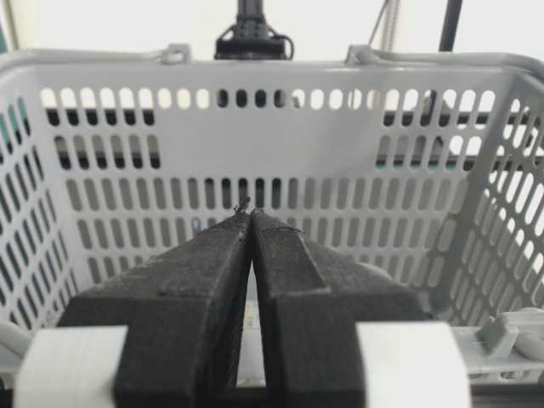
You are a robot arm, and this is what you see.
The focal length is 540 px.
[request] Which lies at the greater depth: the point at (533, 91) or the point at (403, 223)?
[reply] The point at (403, 223).
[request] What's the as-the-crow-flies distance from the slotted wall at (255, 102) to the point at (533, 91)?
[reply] 222 mm.
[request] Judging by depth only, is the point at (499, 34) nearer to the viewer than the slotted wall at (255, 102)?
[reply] No.
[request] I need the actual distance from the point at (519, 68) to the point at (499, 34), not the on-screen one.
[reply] 804 mm.
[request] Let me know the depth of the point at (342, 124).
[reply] 475 mm.
